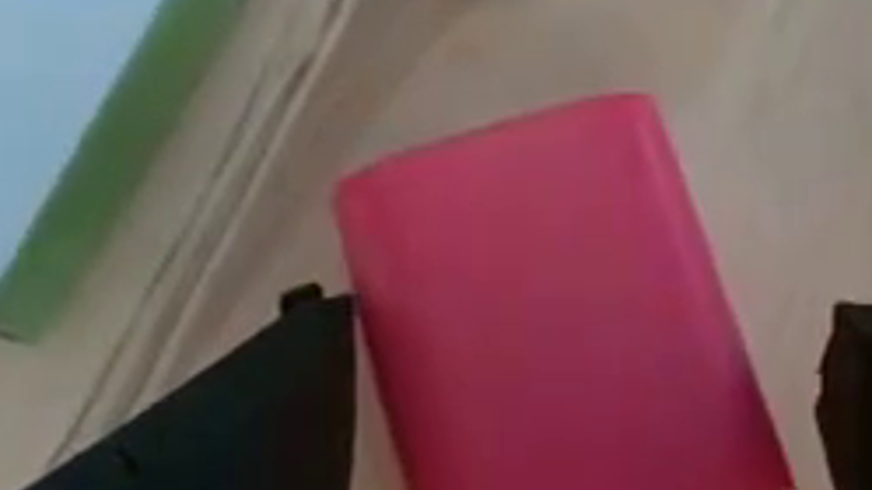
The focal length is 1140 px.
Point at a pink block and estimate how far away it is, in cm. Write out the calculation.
Position in the image: (562, 341)
Endpoints: (381, 393), (722, 288)
Size in the image = sqrt((722 - 381)**2 + (393 - 288)**2) = 357 px
Actual size ~ 3.2 cm
Depth = focal length * actual size / size in the image = 1140 * 3.2 / 357 = 10.2 cm
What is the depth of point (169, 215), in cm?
13.1
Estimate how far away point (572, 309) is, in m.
0.100
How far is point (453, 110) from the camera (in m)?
0.133
